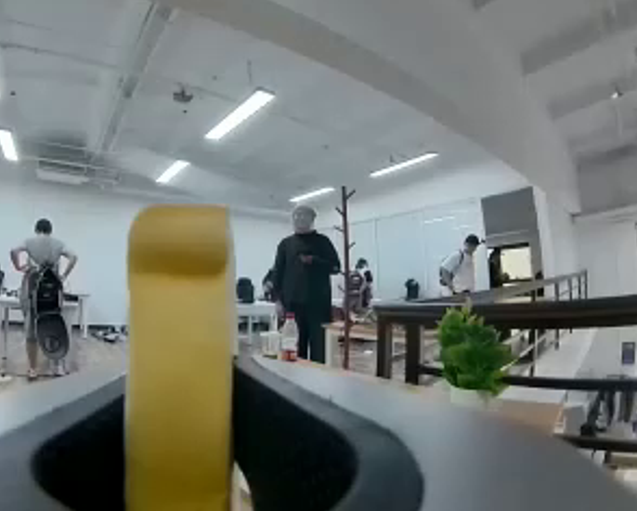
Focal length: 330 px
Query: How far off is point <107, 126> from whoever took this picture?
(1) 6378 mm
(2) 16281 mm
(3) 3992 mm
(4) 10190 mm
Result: (3) 3992 mm
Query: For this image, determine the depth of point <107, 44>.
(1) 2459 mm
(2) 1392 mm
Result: (1) 2459 mm
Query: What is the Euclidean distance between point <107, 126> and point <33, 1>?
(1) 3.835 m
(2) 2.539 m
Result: (2) 2.539 m
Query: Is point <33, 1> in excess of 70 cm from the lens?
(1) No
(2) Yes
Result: (2) Yes
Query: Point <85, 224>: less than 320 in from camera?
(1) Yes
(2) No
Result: (1) Yes
